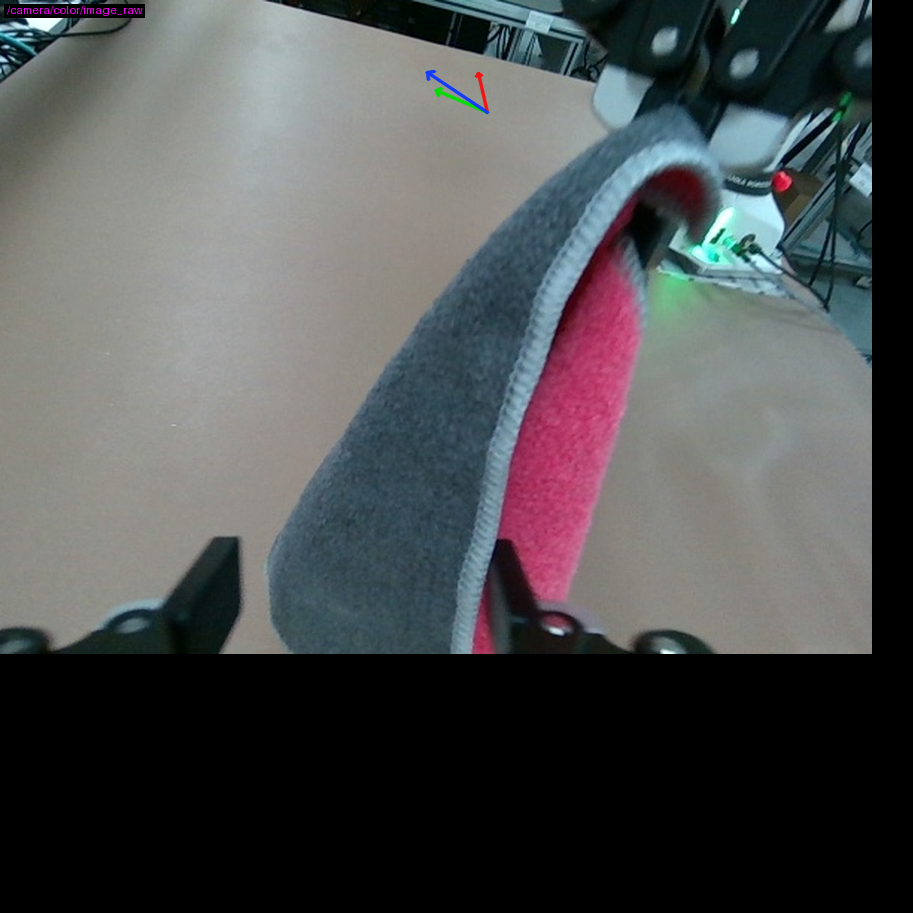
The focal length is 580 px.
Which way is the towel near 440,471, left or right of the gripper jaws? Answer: Right.
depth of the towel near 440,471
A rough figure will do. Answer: 149 mm.
